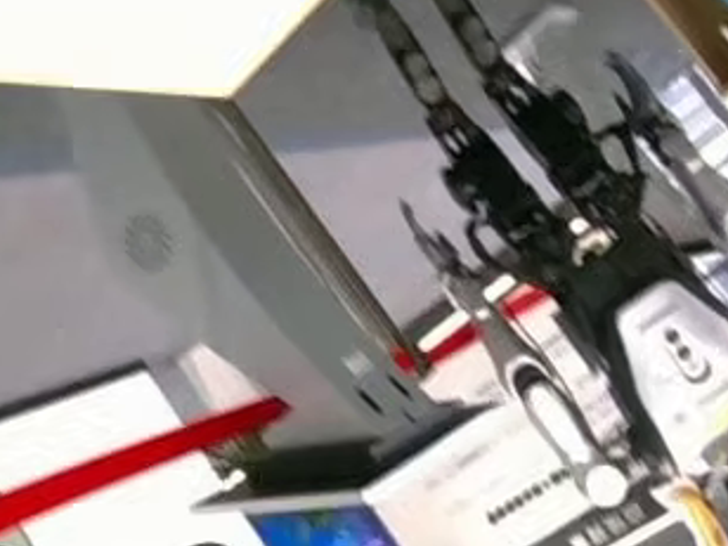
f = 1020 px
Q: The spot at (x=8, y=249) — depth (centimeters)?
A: 261.3 cm
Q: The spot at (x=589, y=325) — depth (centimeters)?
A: 227.1 cm
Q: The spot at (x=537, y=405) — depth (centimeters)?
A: 227.8 cm
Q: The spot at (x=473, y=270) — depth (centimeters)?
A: 243.8 cm
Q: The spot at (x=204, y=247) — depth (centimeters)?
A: 158.5 cm
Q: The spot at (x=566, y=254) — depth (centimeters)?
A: 229.9 cm
